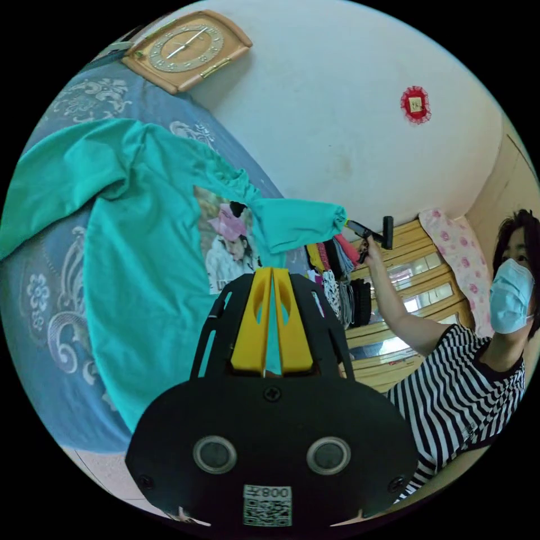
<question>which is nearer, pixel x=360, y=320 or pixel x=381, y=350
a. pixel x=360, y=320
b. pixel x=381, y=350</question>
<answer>a</answer>
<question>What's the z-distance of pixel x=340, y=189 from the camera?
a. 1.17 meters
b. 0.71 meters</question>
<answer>a</answer>
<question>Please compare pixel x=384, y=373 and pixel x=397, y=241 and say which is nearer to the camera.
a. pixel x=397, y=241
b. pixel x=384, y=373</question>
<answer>b</answer>
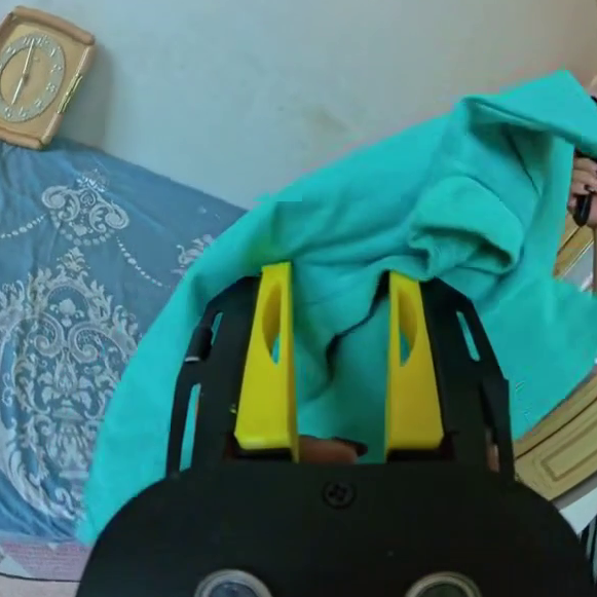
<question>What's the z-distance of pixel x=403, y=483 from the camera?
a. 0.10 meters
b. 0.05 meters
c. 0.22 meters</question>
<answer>b</answer>
